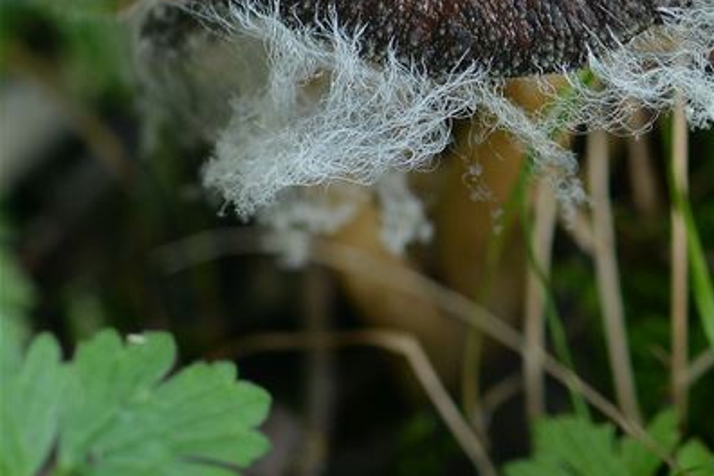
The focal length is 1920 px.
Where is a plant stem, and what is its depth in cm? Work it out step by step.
Position in the image: (612, 274)
Endpoints: (594, 130), (637, 422)
Span in pixels = sqrt((637 - 594)^2 + (422 - 130)^2) = 295 px
Actual span: about 3.0 cm
Depth = focal length * actual span / span in pixels = 1920 * 3.0 / 295 = 19.5 cm
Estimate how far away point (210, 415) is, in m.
0.150
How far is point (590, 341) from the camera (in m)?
0.204
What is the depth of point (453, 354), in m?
0.206
